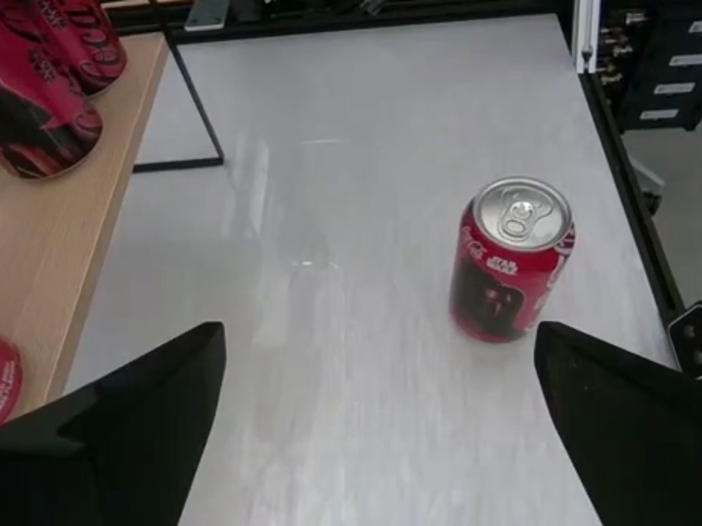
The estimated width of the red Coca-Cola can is 61 millimeters.
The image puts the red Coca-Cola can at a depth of 275 millimeters.
